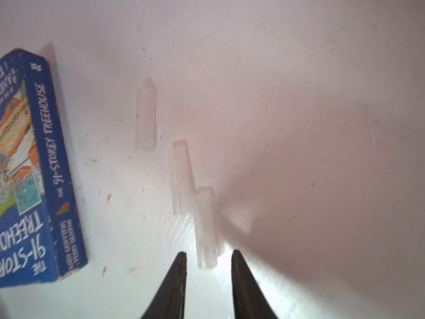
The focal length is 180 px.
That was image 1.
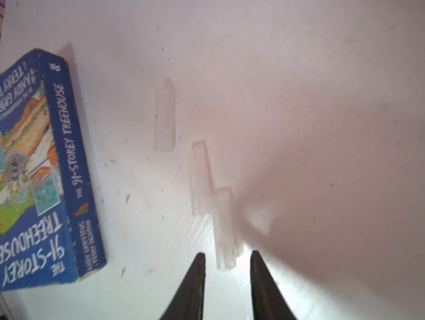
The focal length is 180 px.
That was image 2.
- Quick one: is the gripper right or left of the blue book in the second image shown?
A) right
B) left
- A)
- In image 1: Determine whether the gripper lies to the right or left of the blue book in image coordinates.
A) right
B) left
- A)
